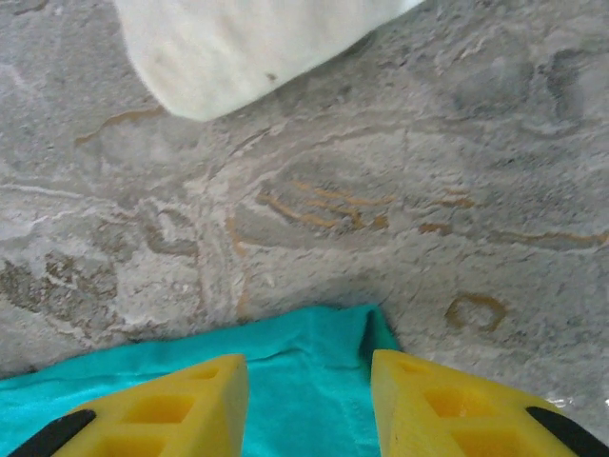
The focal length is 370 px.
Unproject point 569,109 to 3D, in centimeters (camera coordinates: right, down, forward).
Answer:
(5.5, -2.5, 7.7)

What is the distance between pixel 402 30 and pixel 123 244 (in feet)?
0.412

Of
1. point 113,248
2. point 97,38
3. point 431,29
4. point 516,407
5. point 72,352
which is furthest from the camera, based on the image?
point 72,352

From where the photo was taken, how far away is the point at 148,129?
127 mm

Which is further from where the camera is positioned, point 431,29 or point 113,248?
point 113,248

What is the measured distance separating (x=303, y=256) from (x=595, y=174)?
0.074 m

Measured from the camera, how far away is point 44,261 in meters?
0.176

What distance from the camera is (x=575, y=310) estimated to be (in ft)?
0.281

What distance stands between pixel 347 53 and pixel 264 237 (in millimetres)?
58

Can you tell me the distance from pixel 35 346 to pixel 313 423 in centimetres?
16.7

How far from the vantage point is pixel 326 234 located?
10.8cm

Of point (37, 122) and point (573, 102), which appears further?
point (37, 122)

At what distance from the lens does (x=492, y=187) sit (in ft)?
0.284

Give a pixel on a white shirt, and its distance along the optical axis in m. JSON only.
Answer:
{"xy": [238, 48], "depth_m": 0.088}

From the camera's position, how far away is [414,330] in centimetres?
10.4

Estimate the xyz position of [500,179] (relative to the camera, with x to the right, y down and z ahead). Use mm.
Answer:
(45, -11, 85)

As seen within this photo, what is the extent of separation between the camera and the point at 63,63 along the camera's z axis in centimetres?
13.7

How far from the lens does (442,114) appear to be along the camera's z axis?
8.7 cm
